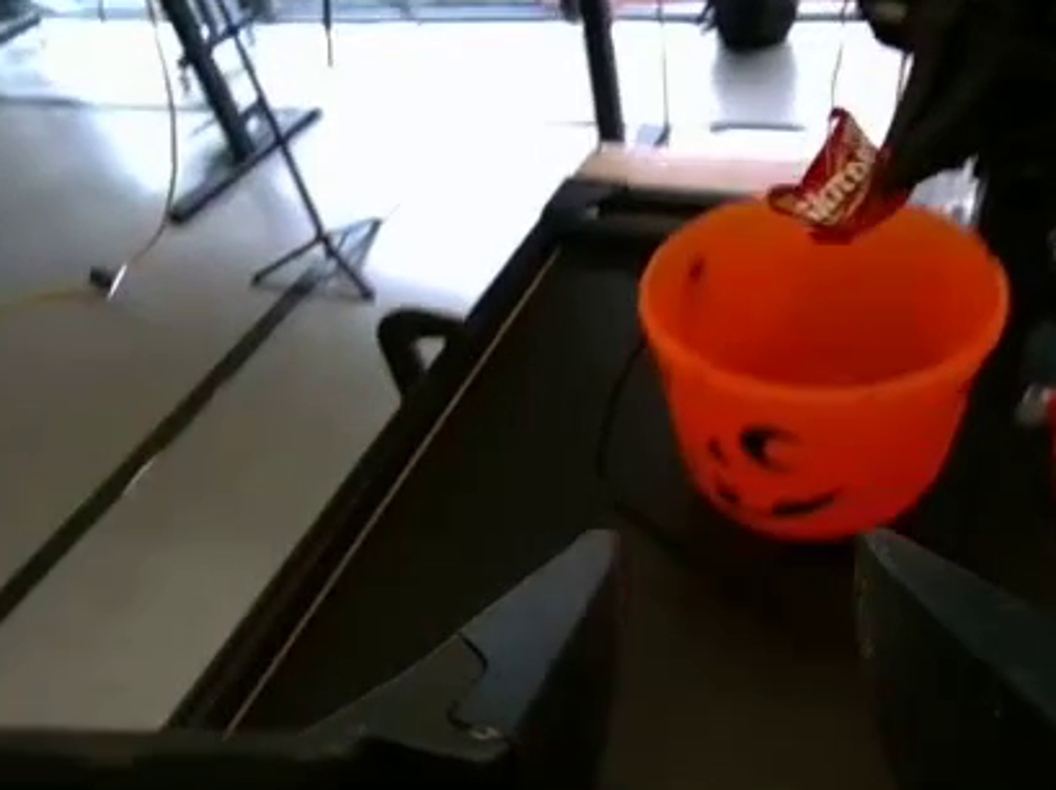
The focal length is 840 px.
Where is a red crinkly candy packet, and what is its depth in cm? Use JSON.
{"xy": [837, 200], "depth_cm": 37.3}
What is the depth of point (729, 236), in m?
0.481
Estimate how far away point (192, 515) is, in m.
1.734
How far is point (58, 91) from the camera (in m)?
3.436
